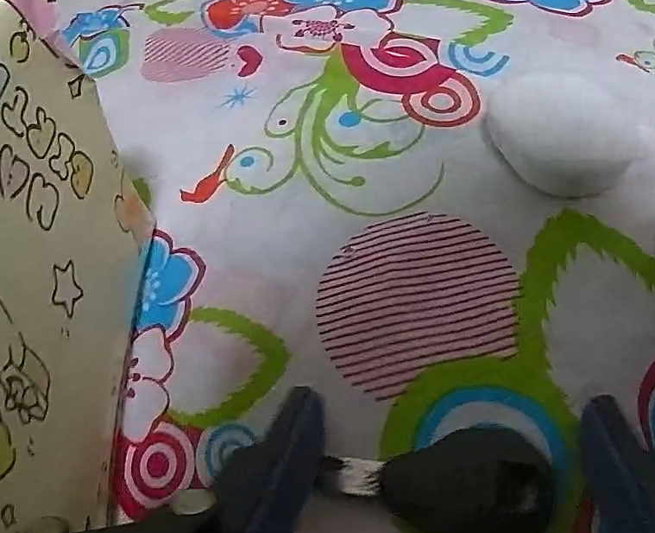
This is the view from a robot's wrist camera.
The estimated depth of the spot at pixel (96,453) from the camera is 118 millimeters.
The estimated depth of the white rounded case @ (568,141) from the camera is 150 millimeters.
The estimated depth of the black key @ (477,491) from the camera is 102 millimeters.
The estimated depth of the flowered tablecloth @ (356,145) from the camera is 187 millimeters.
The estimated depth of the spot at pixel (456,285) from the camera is 144 millimeters.
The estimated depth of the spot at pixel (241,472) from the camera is 90 millimeters.
